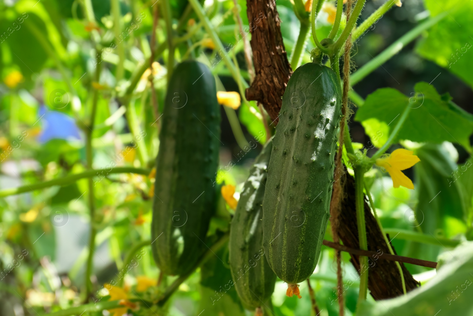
width of the dark green cucumber @ <302, 172>:
0.033 metres
the yellow blossom @ <398, 165> span across:
0.025 metres
d(the yellow blossom @ <398, 165>, the plant stalk @ <361, 231>):
0.043 metres
the dark green cucumber @ <302, 172> long side:
0.111 metres
